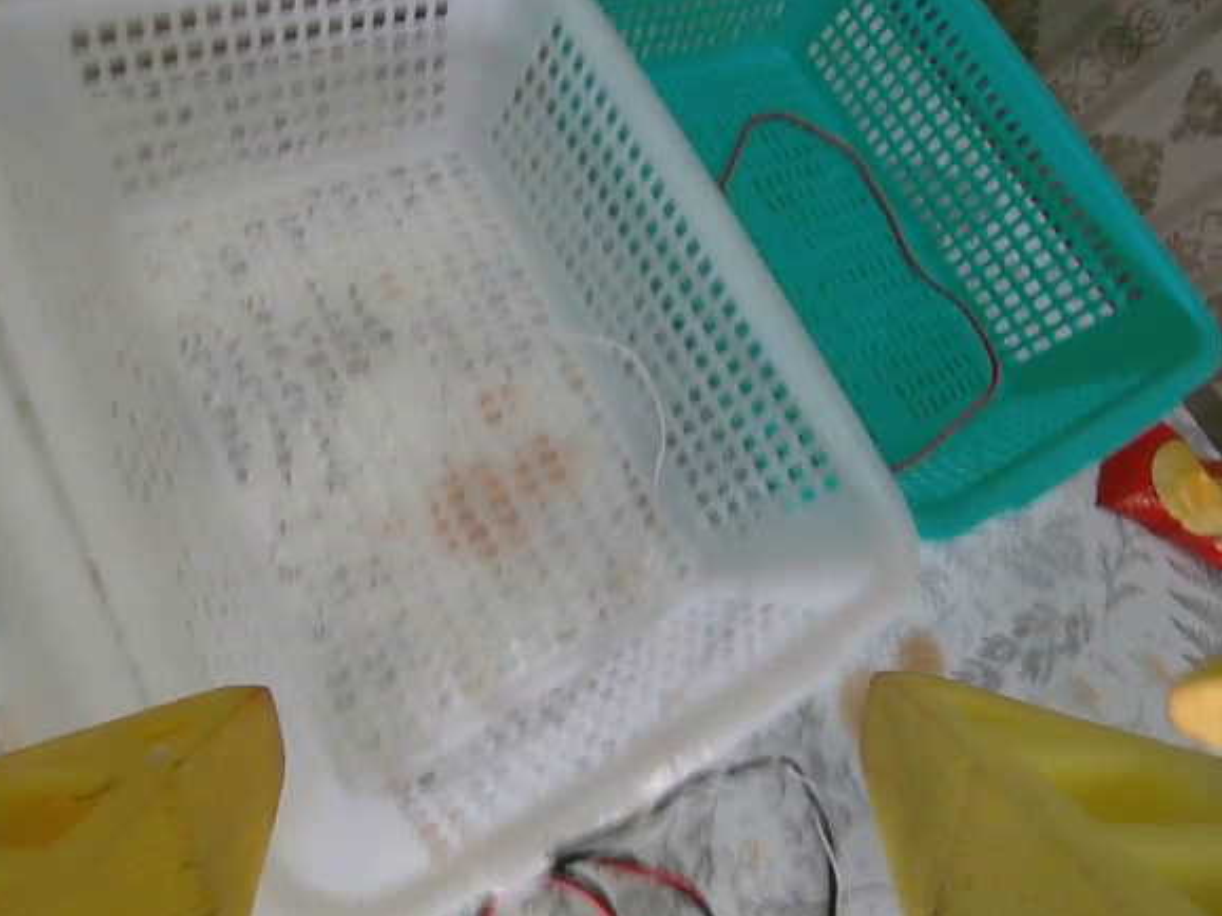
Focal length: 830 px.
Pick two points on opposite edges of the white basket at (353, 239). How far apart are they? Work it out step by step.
Actual size ≈ 26.6 cm
Opposite edges: (80, 523), (716, 189)
Apparent size = sqrt((716 - 80)^2 + (523 - 189)^2) = 718 px
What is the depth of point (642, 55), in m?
0.500
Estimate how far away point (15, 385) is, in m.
0.251
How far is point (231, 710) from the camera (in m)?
0.084
